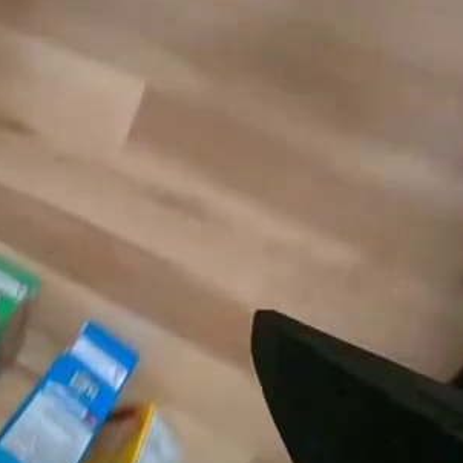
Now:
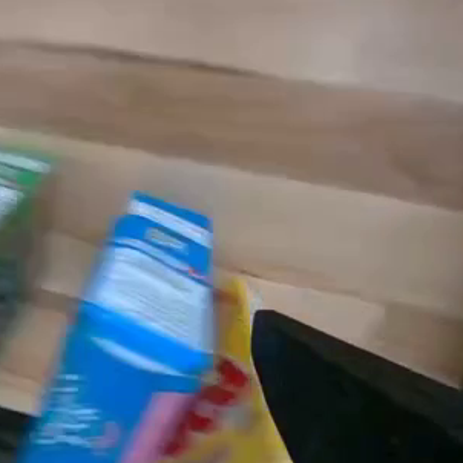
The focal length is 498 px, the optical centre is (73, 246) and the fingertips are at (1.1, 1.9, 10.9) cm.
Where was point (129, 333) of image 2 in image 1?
out of view
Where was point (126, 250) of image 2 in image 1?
[44, 395]
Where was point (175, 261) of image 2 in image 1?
[80, 408]
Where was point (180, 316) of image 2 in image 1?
[58, 462]
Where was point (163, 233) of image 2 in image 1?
[86, 376]
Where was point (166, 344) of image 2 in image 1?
out of view
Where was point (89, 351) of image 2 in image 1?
out of view
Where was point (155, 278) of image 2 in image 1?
[53, 424]
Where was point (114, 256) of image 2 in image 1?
[34, 400]
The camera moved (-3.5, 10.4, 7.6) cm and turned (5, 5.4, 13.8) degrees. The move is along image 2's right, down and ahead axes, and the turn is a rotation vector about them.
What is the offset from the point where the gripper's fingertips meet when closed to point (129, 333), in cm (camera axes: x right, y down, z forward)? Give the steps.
Same point in image 1: out of view, so can't triangulate
Depth by eye ≈ 13.8 cm
Right of the camera = (x - centre x) · depth / focal length = (129 - 73) · 13.8 / 498 = 1.6 cm
Down from the camera = (y - centre y) · depth / focal length = (333 - 246) · 13.8 / 498 = 2.4 cm
Offset = (right, down, depth) - fingertips = (1.6, 2.4, 13.8) - (1.1, 1.9, 10.9) = (0.5, 0.5, 2.9) cm
If I closed now, would that point be between the fingertips? no
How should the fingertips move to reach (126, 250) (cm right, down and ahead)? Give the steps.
Same point in image 1: (44, 395)
Lens distortion: small
Corrected for the turn = (44, 395) rotated by (-5, -5.4, -13.8) degrees = (39, 453)
Disparity in y = 453 - 250 = 203 px
Pixels from centre = 453 - 246 = 207 px
Depth = (focal length · move down - pixels from centre · move ahead) / disparity = (498 · 10.4 - 207 · 7.6) / 203 = (5179.2 - 1573.2) / 203 = 3606 / 203 = 17.8 cm
Right of the camera = (x - centre x) · depth / focal length = (126 - 73) · 17.8 / 498 = 1.9 cm
Down from the camera = (y - centre y) · depth / focal length = (250 - 246) · 17.8 / 498 = 0.1 cm
Offset = (right, down, depth) - fingertips = (1.9, 0.1, 17.8) - (1.1, 1.9, 10.9) = (0.8, -1.8, 6.9) cm
If I closed now, would that point be between the fingertips? no
